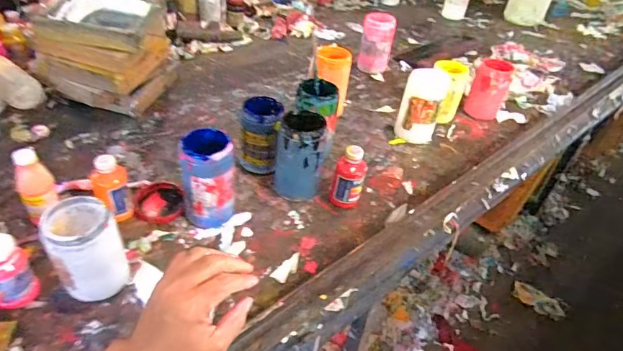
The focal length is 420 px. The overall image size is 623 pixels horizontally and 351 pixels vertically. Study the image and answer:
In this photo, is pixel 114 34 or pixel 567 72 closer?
pixel 114 34

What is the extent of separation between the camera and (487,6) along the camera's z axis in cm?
224.0

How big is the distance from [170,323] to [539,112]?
1.301 meters

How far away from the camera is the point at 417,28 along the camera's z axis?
6.193 feet

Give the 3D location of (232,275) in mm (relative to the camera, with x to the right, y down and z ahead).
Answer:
(-85, 107, 443)

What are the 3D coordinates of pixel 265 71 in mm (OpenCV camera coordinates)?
(-157, -349, 1434)

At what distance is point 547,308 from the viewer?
1.979m

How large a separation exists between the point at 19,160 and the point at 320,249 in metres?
0.539

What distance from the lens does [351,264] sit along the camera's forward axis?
75.9 cm

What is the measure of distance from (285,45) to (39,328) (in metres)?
1.255

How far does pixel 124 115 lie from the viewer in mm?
1077

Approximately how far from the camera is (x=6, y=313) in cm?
60.9

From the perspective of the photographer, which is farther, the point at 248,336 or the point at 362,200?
the point at 362,200

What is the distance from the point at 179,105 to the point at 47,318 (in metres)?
0.715

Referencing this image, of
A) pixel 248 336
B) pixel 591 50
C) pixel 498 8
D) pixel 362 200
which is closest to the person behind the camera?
pixel 248 336

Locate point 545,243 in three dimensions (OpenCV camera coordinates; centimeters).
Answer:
(125.1, 36.9, 231.9)

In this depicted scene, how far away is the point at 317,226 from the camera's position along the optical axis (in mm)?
842

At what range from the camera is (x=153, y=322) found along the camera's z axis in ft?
1.357

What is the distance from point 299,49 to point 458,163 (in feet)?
2.600

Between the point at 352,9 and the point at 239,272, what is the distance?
182.9cm

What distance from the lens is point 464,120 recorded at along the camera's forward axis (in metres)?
1.235

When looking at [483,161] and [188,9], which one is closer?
[483,161]

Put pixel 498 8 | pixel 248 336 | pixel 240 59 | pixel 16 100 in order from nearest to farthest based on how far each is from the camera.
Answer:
1. pixel 248 336
2. pixel 16 100
3. pixel 240 59
4. pixel 498 8
